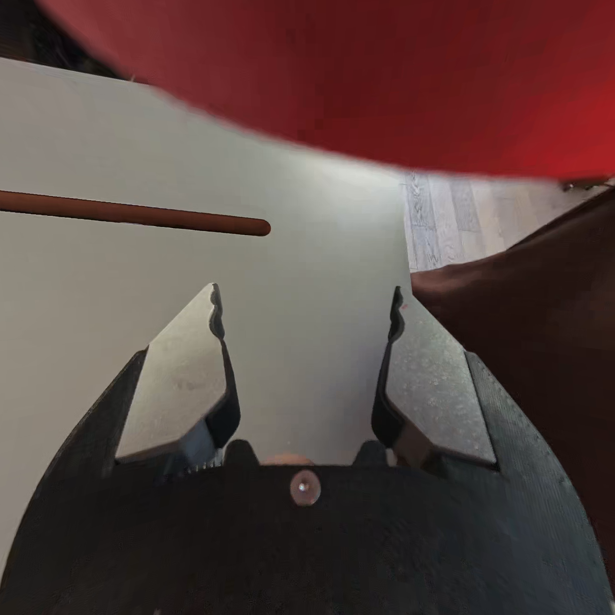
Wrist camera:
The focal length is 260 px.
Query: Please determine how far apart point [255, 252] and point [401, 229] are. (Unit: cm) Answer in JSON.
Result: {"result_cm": 16.8}
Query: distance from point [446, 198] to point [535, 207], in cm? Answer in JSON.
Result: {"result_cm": 71.2}
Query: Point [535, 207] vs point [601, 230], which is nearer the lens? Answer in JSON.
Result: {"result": "point [601, 230]"}
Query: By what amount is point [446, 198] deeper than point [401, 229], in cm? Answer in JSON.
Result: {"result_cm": 140.0}
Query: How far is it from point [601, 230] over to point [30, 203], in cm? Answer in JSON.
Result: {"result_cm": 47.8}
